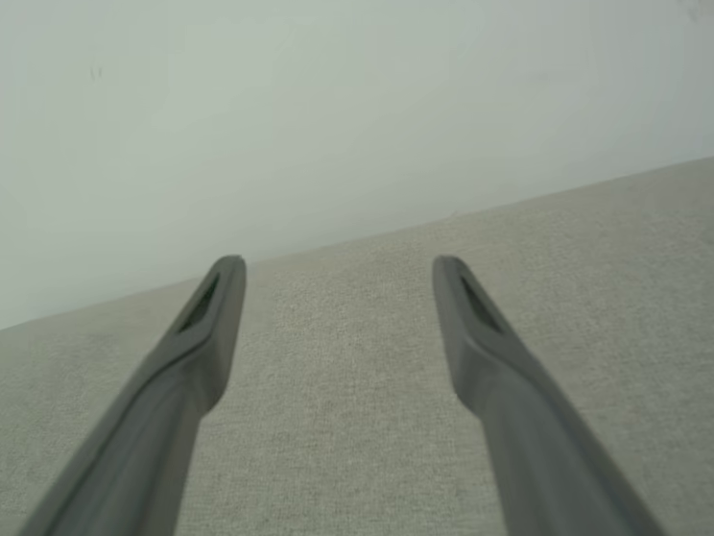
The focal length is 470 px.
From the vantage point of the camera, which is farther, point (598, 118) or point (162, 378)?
point (598, 118)

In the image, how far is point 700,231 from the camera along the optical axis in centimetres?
34.8

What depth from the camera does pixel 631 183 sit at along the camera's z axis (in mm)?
443

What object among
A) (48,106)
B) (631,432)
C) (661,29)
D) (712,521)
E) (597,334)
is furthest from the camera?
(48,106)

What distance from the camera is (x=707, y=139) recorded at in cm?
59.3

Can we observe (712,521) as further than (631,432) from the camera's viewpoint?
No

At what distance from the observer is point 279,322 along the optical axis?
15.74 inches

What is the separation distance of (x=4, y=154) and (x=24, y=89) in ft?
0.39

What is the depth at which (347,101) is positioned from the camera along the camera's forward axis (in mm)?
599

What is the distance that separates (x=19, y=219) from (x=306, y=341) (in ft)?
2.15

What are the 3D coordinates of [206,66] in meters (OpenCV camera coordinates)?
(-0.196, -0.263, 0.587)

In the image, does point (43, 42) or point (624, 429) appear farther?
point (43, 42)

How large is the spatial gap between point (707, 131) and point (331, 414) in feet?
1.97

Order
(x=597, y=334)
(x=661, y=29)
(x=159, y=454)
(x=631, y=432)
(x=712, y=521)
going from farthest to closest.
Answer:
(x=661, y=29) → (x=597, y=334) → (x=631, y=432) → (x=712, y=521) → (x=159, y=454)

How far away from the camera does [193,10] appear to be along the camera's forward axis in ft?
1.81

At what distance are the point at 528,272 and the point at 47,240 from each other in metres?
0.77

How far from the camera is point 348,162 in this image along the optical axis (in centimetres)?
64.5

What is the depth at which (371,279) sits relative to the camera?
1.367 ft

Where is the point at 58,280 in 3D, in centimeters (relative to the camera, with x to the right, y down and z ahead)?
(-53.3, 2.2, 80.2)

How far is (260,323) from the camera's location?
1.343ft

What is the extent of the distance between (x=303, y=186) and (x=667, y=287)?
47.2 centimetres

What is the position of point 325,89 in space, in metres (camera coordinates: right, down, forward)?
(-0.041, -0.231, 0.593)

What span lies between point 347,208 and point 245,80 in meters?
0.23
